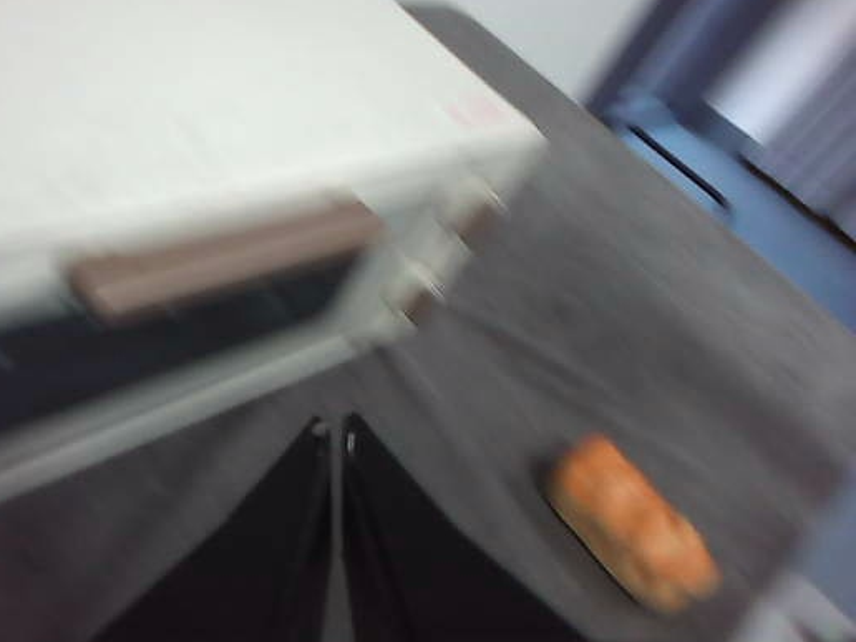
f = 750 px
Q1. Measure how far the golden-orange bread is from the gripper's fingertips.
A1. 16.1 inches

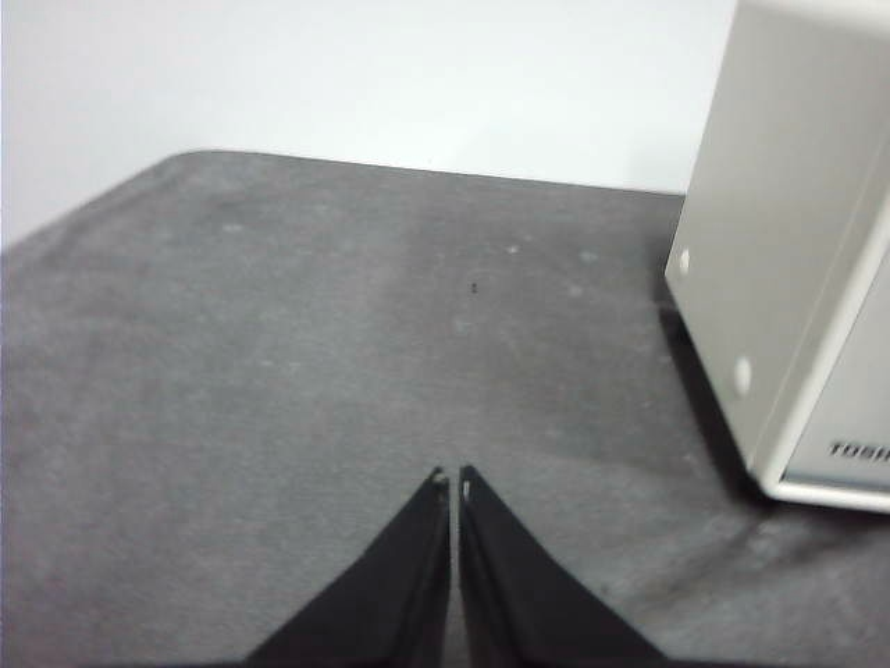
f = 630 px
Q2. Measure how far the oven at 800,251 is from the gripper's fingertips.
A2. 8.0 inches

